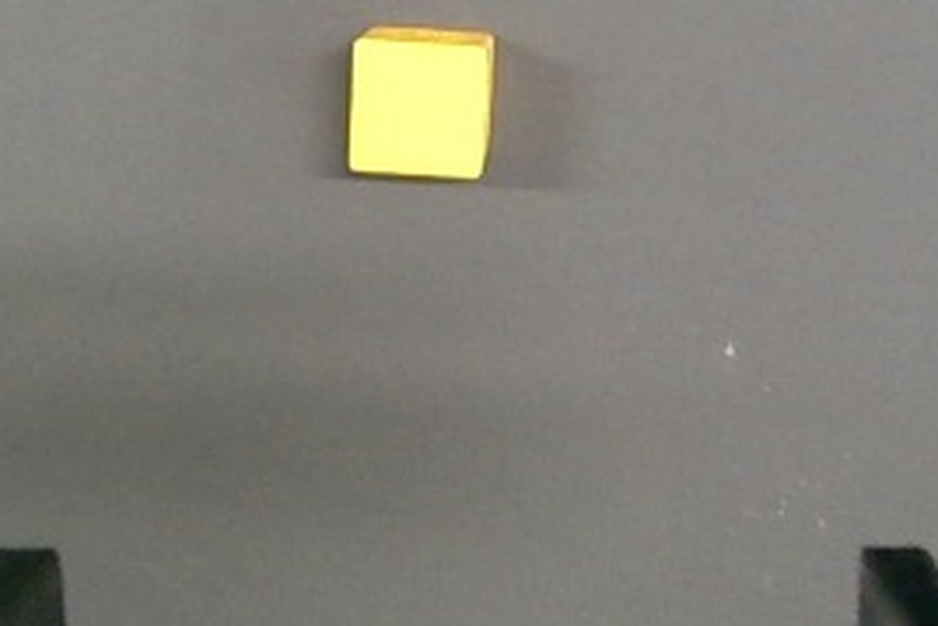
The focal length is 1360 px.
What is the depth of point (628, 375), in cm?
56.4
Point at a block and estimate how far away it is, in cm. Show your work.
Location: (418, 78)
Edge pixels: (421, 29), (421, 176)
Span in pixels = 176 - 29 = 147 px
Physical span: about 5.5 cm
Distance from the camera = focal length * physical span / span in pixels = 1360 * 5.5 / 147 = 50.9 cm
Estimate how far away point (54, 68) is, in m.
0.55
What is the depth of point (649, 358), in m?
0.56
